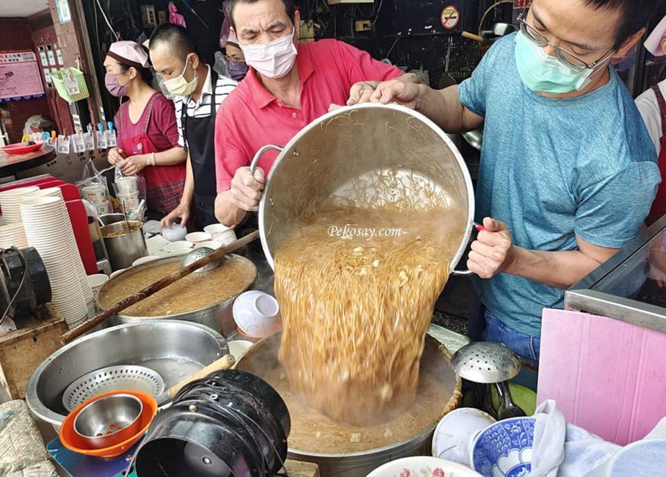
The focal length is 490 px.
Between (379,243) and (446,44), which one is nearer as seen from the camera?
(379,243)

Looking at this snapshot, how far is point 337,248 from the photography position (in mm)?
1716

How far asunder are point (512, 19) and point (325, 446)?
533cm

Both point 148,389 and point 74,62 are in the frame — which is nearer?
point 148,389

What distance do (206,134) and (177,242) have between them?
740 mm

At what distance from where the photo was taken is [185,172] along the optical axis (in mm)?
3877

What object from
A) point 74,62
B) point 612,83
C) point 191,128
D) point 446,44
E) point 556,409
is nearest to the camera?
point 556,409

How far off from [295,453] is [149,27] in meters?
4.70

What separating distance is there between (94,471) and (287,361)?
0.64 metres

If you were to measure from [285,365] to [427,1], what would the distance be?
5613 millimetres

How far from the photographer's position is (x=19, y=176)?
3.42 meters

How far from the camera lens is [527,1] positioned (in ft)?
15.5

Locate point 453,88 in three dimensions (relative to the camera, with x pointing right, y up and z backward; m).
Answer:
(0.48, 0.60, -1.96)

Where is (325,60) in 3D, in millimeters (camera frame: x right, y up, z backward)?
(-35, 822, -2240)

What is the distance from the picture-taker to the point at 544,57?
1344 millimetres

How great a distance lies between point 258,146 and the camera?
214 cm

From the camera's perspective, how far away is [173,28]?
3.23 metres

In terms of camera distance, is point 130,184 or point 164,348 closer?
point 164,348

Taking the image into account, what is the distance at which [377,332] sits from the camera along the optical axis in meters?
1.51

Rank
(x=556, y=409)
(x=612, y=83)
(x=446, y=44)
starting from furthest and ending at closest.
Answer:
(x=446, y=44), (x=612, y=83), (x=556, y=409)

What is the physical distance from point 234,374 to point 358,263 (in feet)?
2.45

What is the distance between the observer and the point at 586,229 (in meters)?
1.43

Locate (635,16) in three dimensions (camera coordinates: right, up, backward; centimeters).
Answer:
(76, 56, -122)
